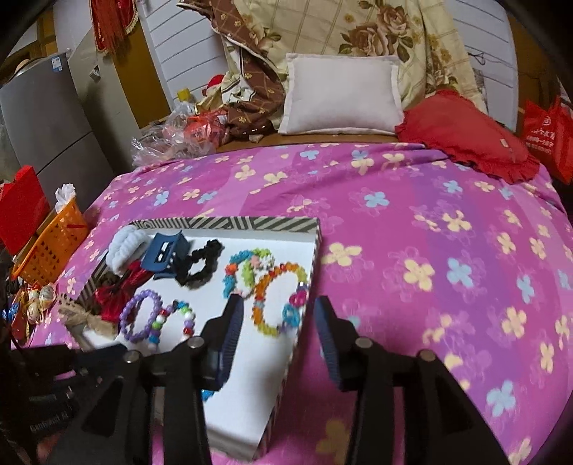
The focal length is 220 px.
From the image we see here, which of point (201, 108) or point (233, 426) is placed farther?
point (201, 108)

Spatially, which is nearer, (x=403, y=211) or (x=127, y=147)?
(x=403, y=211)

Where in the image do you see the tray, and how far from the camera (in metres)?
(250,223), 0.256 metres

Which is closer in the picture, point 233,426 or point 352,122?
point 233,426

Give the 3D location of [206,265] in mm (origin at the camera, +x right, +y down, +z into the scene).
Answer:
(-82, 25, 248)

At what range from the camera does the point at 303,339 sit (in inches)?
6.92

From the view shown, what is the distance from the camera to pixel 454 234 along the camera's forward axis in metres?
0.21

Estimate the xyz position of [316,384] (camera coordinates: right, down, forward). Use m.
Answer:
(0.031, 0.111, 0.146)

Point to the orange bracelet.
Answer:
(275, 298)

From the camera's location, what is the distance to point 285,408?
137 mm

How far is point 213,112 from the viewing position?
735mm

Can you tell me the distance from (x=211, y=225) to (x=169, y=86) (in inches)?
44.43

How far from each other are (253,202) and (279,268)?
12.7 cm

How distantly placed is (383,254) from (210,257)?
20.1 cm

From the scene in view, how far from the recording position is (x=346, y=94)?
1.774 feet

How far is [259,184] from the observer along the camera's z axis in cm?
37.3

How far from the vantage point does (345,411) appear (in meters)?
0.12

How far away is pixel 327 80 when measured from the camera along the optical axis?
565 millimetres

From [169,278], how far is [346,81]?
738 mm
